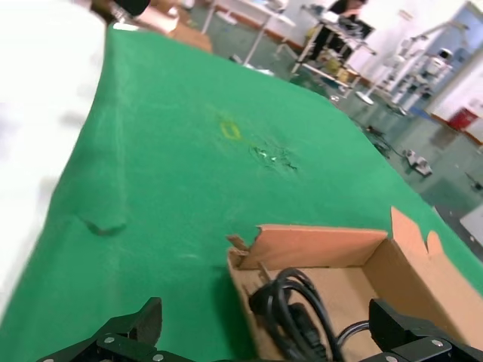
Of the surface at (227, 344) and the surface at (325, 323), the surface at (325, 323) is higher.
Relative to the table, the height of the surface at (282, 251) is 1 inch.
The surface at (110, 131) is 1 inch above the table.
